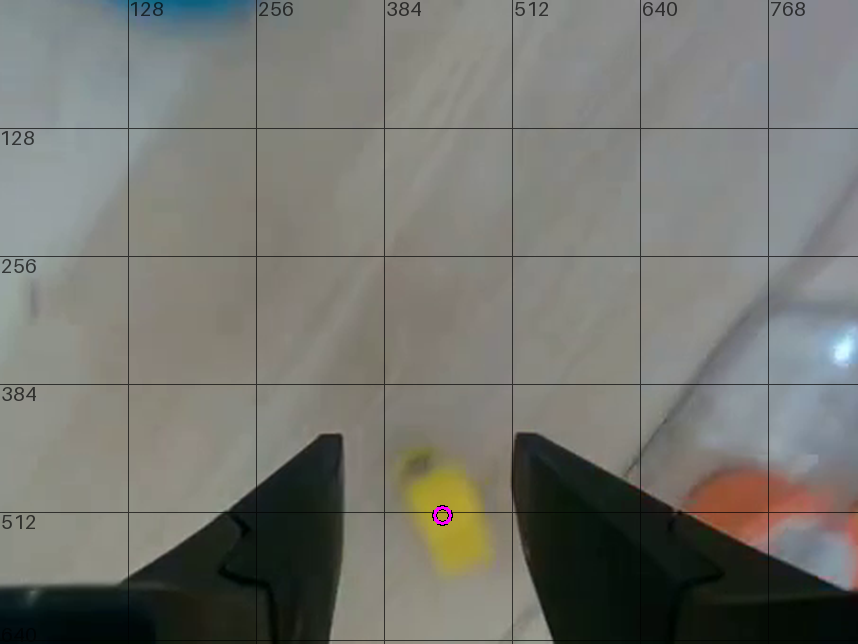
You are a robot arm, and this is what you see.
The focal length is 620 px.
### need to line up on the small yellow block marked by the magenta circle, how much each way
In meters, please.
right 0.011 metres; down 0.052 metres

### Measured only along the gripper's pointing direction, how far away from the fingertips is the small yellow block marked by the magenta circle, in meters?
0.055 metres

